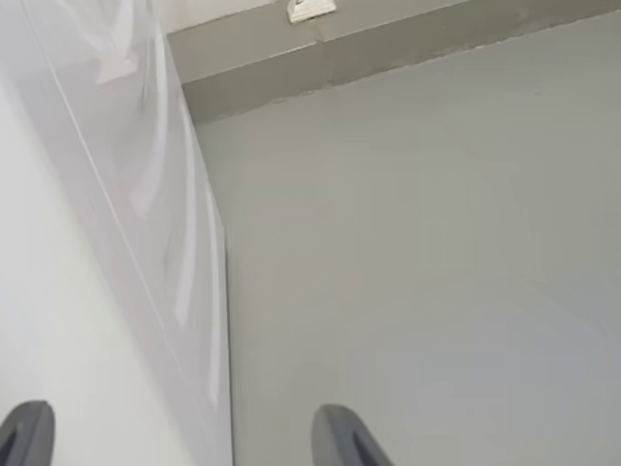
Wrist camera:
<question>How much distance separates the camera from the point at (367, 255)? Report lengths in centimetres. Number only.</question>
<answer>69.0</answer>
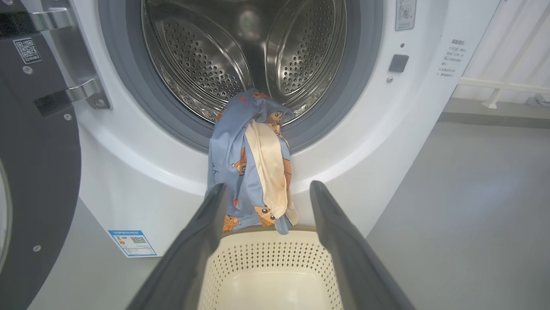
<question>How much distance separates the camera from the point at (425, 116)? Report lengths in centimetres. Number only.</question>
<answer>31.2</answer>
